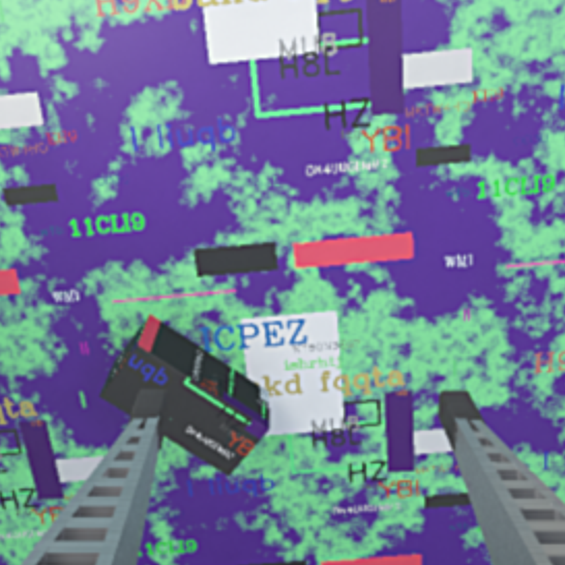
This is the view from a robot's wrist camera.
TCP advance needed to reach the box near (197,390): 8.5 in
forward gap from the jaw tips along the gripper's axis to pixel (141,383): 8.5 in
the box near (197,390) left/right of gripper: left
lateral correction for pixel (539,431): right: 7.6 in
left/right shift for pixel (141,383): left: 3.5 in
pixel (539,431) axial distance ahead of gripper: 10.4 in
